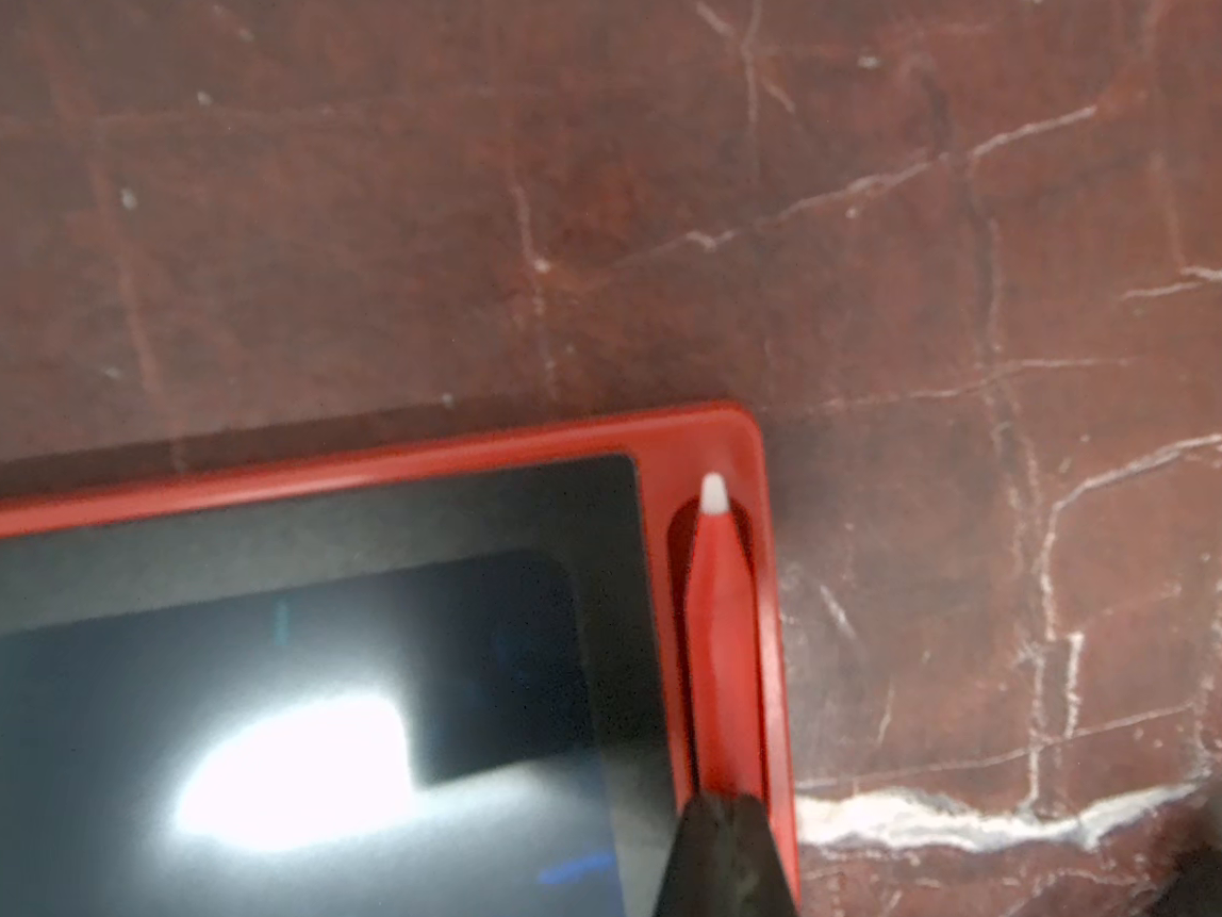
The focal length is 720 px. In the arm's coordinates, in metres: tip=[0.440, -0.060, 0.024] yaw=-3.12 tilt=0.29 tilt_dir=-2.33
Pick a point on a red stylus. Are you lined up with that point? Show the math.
Red stylus: pixel (725, 665)
Spot straight below the gripper: (710, 784)
Offset right in the picture ≈ 0.000 m
Offset up in the picture ≈ 0.023 m
Picture right, in the arm's axes = (cos(yaw), sin(yaw)) = (cos(-3.12), sin(-3.12)) = (-1.000, -0.022)
Picture up, in the arm's axes = (-sin(yaw), cos(yaw)) = (0.022, -1.000)
Move = offset right × picture right + offset up × picture up = 0.000 × (-1.000, -0.022) + 0.023 × (0.022, -1.000) = (0.001, -0.023) m
New position = tip + move = (0.440, -0.060) + (0.001, -0.023) = (0.441, -0.083) m
Distance to move = √(0.001² + (-0.023)²) = 0.023 m
Lined up (within 0.02 m)? 0.023 ≥ 0.02, so no
